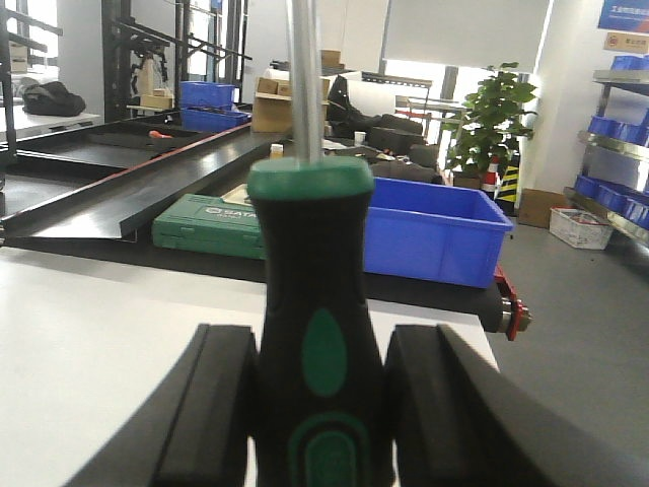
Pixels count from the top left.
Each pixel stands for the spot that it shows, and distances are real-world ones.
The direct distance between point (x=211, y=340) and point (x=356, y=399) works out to 3 centimetres.
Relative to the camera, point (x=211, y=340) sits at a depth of 10 centimetres.
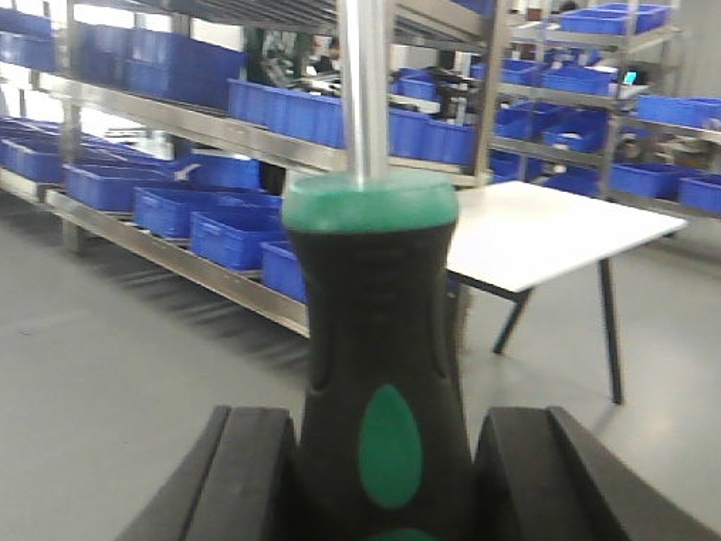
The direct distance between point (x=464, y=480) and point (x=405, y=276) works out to 3 centimetres.
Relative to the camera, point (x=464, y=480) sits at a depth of 10 centimetres.
